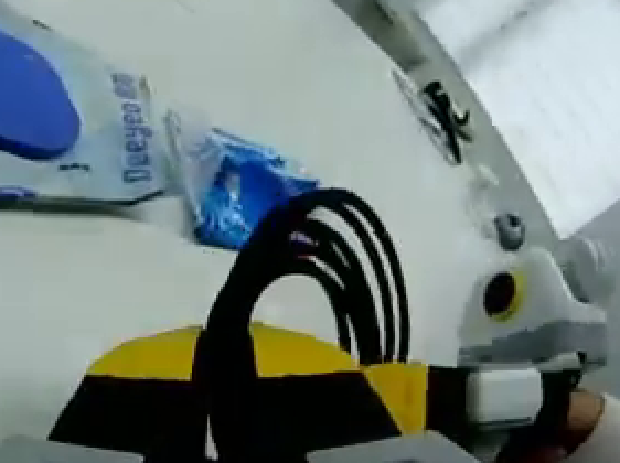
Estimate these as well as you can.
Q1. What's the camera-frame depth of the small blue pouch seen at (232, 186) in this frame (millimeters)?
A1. About 338 millimeters.

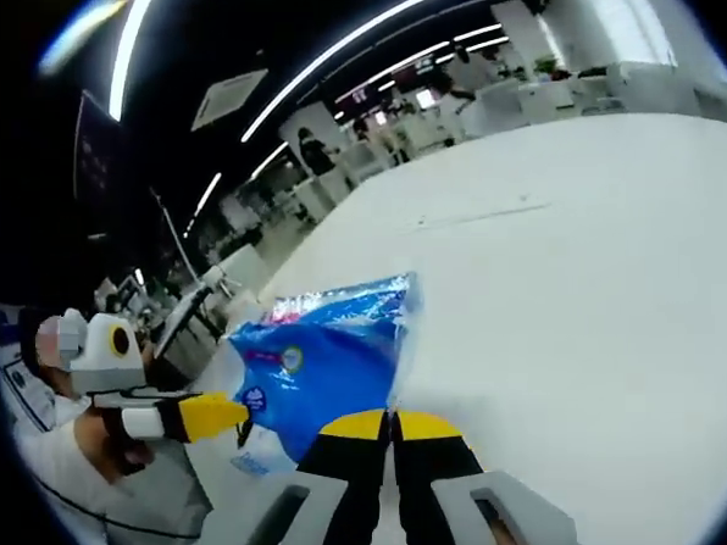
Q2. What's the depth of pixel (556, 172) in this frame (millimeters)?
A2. About 359 millimeters.

